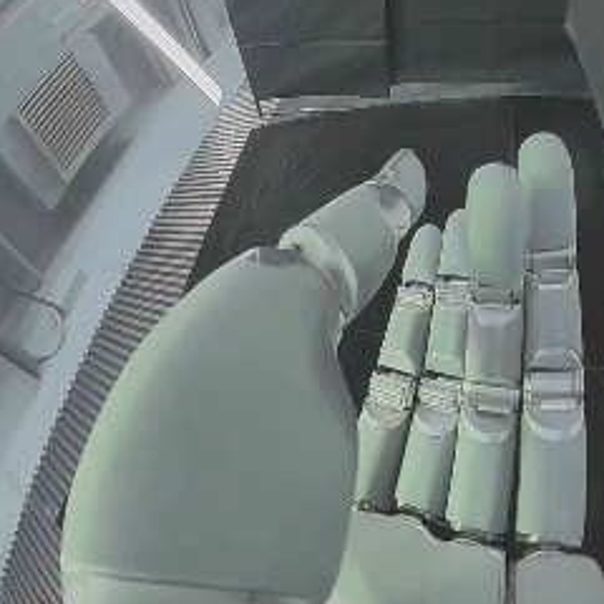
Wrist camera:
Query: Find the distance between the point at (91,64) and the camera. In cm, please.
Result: I'd estimate 146.9 cm.
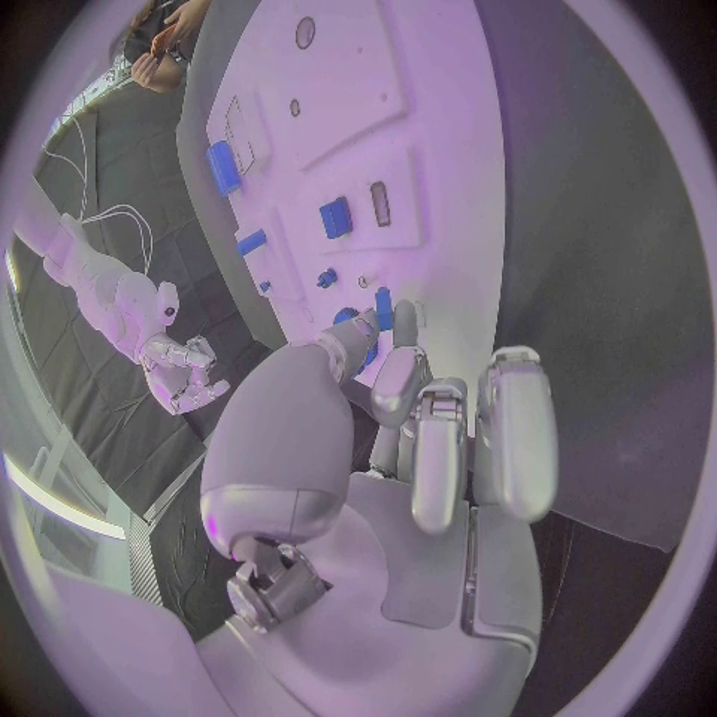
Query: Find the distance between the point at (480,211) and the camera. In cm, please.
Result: I'd estimate 9.0 cm.
